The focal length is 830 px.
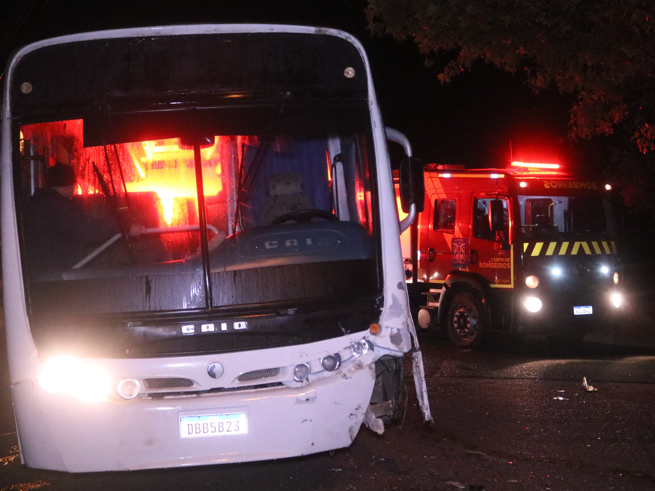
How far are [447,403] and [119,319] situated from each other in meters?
4.33

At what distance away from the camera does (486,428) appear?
7292mm

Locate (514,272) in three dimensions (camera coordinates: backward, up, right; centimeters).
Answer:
(-1213, -39, 271)

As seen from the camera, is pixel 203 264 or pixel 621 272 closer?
pixel 203 264

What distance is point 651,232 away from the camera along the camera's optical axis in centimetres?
2265

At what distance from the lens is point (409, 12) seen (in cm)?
993

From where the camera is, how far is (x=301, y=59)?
5618 millimetres

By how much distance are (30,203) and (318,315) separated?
6.63 feet

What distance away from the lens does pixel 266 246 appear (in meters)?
5.30

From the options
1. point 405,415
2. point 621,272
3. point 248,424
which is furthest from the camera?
point 621,272

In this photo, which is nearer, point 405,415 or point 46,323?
point 46,323

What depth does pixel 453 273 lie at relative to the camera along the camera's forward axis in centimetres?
1300

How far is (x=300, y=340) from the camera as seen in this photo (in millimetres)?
5190

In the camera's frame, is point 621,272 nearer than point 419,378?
No

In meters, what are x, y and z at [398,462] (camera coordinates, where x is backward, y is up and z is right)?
(-6.27, -1.64, 0.54)

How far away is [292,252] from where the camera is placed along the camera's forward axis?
210 inches

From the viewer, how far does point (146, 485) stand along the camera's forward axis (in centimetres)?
592

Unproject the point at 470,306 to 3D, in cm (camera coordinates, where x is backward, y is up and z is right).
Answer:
(-1282, -94, 219)

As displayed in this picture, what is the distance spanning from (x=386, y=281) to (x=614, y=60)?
551 cm

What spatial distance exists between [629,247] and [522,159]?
1181cm

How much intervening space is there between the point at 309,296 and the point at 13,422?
167 inches

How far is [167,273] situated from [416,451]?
2.65 metres

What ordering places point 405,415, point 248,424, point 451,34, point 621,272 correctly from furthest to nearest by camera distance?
point 621,272
point 451,34
point 405,415
point 248,424
